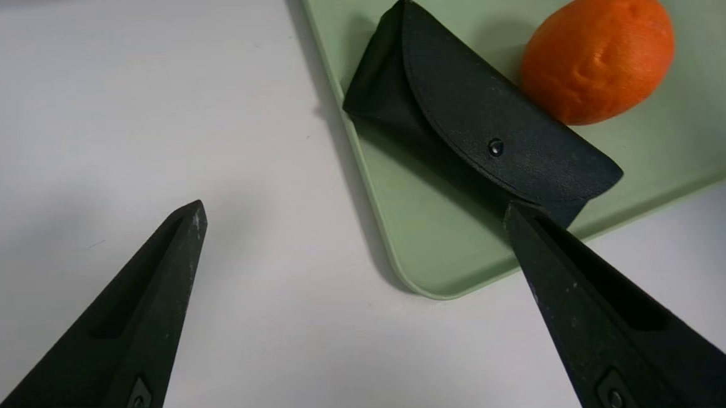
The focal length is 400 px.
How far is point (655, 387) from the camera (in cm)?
6.8
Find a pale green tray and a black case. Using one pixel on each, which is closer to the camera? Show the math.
Pale green tray: at (449, 252), depth ≈ 25.2 cm
Black case: at (427, 91), depth ≈ 21.4 cm
Compare the depths: 21.4 < 25.2
Closer to the camera: black case
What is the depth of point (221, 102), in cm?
22.8
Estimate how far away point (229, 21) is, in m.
0.234
